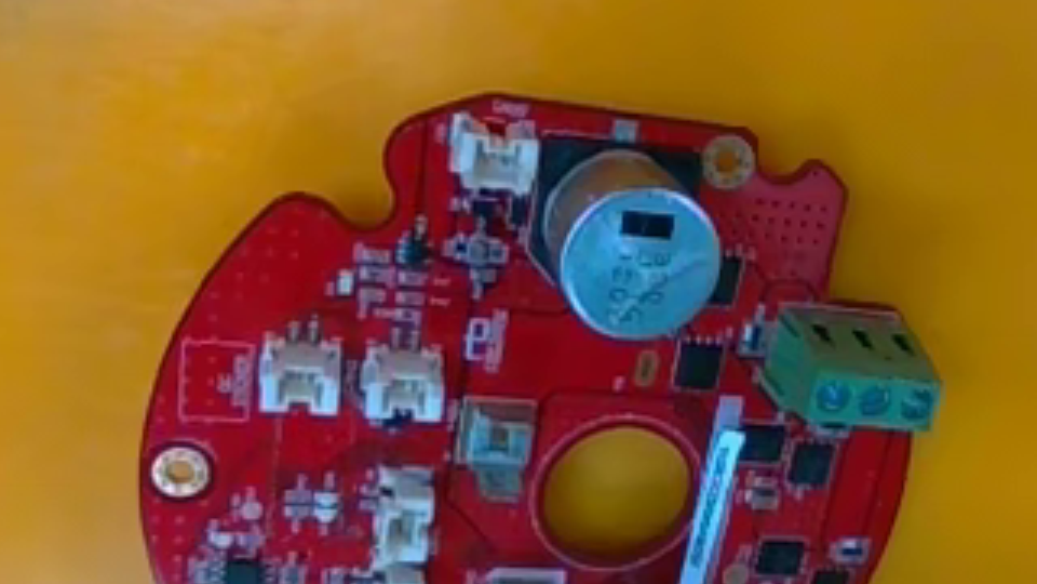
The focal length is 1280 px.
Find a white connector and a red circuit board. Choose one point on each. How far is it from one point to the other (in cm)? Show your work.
White connector: pixel (286, 368), depth ≈ 13.3 cm
Red circuit board: pixel (302, 507), depth ≈ 14.8 cm
Offset across the image ≈ 1.7 cm
Depth offset = 14.8 - 13.3 = 1.5 cm
Distance = sqrt(offset across the image^2 + depth offset^2) = sqrt(1.7^2 + 1.5^2) = 2.3 cm
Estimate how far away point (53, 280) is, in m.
0.15
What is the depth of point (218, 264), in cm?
13.5
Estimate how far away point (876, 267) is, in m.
0.15
